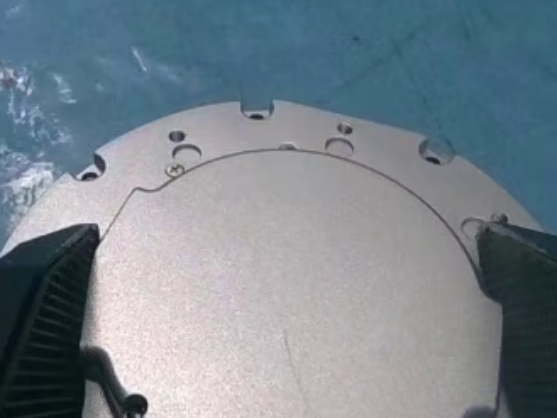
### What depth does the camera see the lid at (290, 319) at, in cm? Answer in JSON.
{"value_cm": 9.7}

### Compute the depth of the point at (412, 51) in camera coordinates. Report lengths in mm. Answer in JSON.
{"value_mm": 194}

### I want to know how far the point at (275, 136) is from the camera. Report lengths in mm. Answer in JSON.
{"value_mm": 119}

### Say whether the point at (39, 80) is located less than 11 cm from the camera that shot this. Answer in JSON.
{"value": false}

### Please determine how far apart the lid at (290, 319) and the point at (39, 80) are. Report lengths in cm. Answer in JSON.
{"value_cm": 10.6}

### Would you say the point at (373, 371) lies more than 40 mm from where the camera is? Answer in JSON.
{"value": true}

